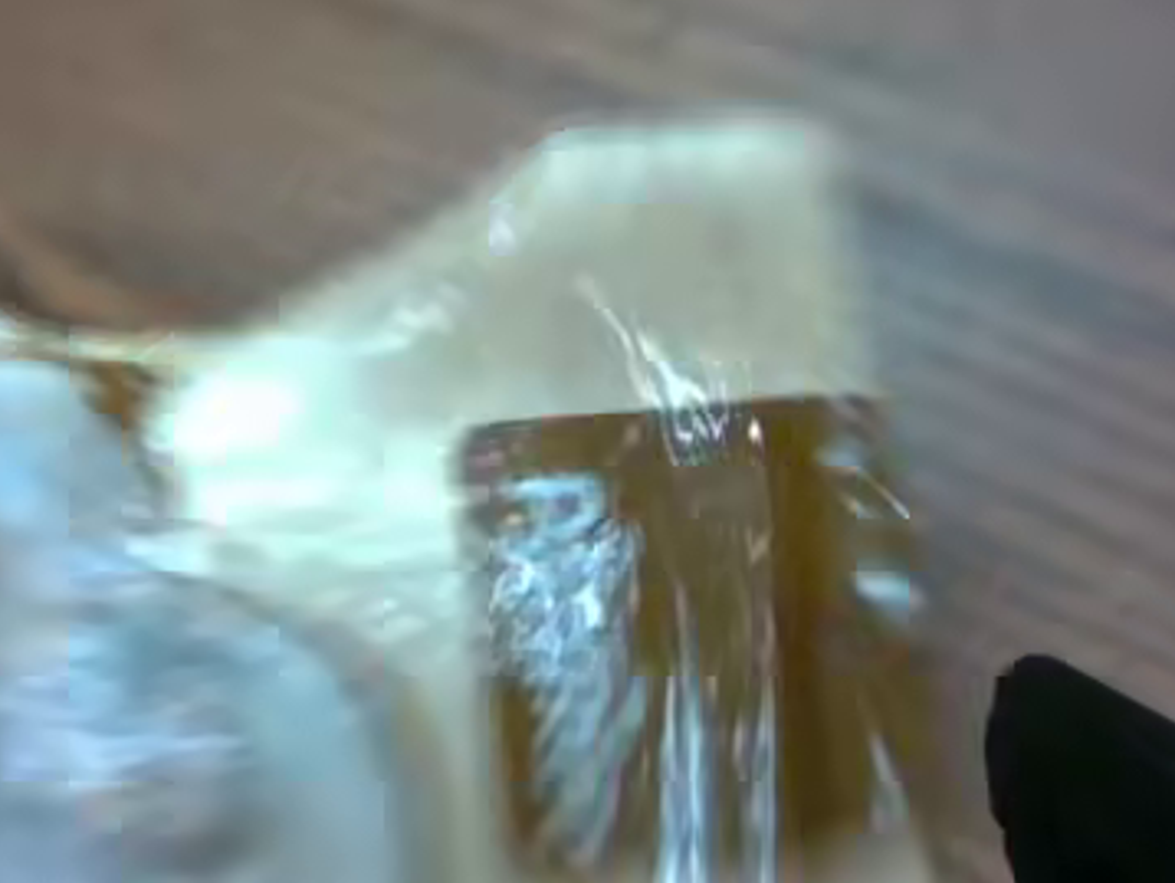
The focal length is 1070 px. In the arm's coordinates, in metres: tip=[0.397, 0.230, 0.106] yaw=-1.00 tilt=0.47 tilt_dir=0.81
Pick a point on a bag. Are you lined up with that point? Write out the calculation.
Bag: at (428, 556)
Spot straight below the gripper: (552, 513)
Error right in the picture ≈ -0.023 m
Error up in the picture ≈ -0.009 m
Picture right, in the arm's axes = (cos(yaw), sin(yaw)) = (cos(-1.00), sin(-1.00)) = (0.540, -0.841)
Picture up, in the arm's axes = (-sin(yaw), cos(yaw)) = (0.841, 0.540)
Move = error right × picture right + error up × picture up = -0.023 × (0.540, -0.841) + (-0.009) × (0.841, 0.540) = (-0.020, 0.014) m
Target = tip + move = (0.397, 0.230) + (-0.020, 0.014) = (0.377, 0.244) m
Distance to move = √((-0.020)² + 0.014²) = 0.024 m
Lined up (within 0.02 m)? 0.024 ≥ 0.02, so no
